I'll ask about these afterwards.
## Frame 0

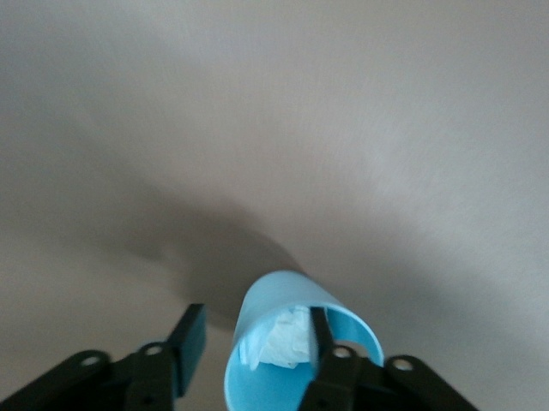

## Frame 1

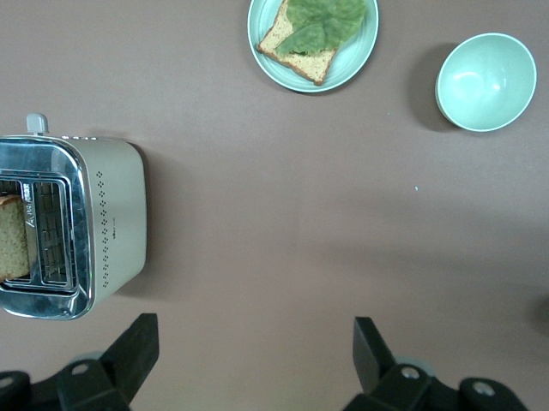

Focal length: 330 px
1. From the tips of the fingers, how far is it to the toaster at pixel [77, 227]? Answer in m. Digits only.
0.369
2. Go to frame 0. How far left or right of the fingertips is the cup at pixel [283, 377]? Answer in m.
right 0.014
